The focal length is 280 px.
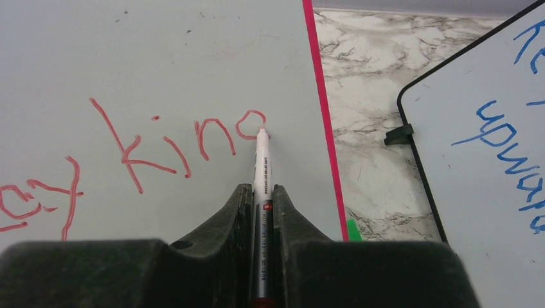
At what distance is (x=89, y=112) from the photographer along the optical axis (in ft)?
0.544

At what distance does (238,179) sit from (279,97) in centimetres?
6.9

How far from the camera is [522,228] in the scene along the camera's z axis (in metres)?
0.235

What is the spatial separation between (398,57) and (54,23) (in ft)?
1.370

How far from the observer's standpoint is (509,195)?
246 mm

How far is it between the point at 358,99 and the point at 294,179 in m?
0.221

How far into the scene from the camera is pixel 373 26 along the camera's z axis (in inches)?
17.68

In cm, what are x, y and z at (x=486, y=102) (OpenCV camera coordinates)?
(21.1, -5.4, 27.3)

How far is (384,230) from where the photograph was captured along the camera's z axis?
1.034 feet

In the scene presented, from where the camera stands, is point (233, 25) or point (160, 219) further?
point (160, 219)

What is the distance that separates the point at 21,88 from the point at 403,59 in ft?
1.448

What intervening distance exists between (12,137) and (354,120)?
341mm

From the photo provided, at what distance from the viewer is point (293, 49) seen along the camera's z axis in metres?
0.179

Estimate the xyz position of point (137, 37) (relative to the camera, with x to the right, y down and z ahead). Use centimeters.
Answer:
(-7.7, -6.7, 15.6)

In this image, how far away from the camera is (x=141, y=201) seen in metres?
0.198

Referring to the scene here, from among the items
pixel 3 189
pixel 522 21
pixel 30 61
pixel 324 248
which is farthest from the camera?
pixel 522 21

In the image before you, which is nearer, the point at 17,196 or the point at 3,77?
the point at 3,77

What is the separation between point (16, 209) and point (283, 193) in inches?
7.11

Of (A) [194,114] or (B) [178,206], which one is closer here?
(A) [194,114]

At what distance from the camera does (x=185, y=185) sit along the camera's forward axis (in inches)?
7.93

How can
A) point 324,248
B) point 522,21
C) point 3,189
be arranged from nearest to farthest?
point 324,248, point 3,189, point 522,21

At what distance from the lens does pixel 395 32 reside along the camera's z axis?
441mm

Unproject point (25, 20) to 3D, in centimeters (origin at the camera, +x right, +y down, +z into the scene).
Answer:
(-12.8, -7.0, 14.1)
